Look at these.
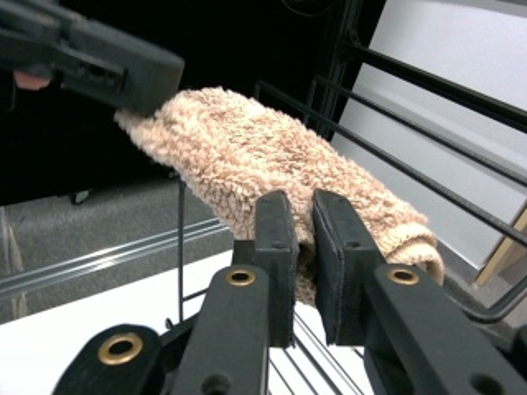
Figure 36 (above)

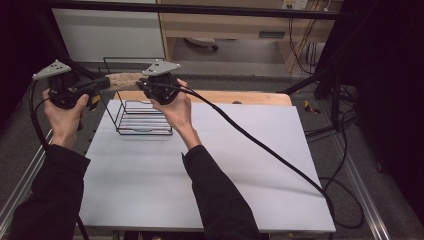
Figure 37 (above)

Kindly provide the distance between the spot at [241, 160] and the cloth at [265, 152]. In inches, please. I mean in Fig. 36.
0.4
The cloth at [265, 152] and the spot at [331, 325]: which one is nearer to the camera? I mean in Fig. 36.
spot at [331, 325]
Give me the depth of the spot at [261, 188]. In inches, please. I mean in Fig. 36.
4.4
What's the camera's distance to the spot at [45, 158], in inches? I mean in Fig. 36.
48.5
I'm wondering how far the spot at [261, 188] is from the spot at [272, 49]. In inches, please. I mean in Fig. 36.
51.8
